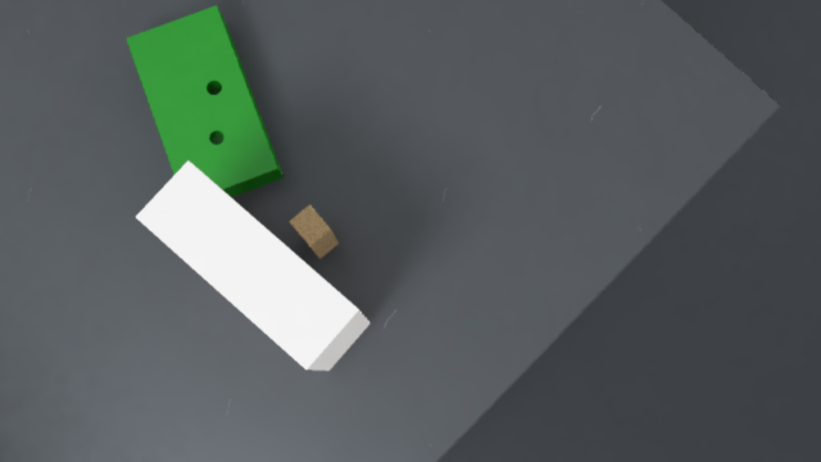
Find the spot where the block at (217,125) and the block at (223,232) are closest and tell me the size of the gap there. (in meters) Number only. 0.007
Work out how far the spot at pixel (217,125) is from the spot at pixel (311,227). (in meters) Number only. 0.151
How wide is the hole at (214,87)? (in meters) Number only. 0.015
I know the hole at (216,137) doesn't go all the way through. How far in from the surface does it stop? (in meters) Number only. 0.013
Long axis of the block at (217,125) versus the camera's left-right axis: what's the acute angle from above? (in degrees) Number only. 69
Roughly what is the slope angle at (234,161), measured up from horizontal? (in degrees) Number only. 0
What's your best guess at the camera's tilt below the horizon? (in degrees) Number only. 80
